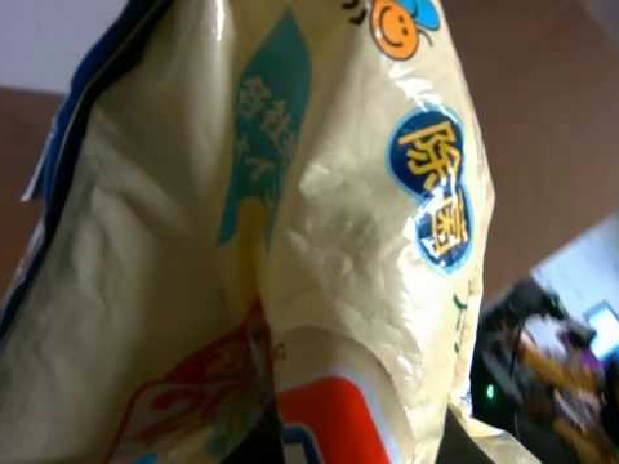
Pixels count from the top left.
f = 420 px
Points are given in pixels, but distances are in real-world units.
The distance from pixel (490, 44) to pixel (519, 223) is 15.2 inches.
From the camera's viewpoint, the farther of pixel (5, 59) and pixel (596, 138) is pixel (596, 138).
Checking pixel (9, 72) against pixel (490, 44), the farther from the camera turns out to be pixel (490, 44).
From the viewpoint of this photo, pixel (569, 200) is 33.6 inches away.
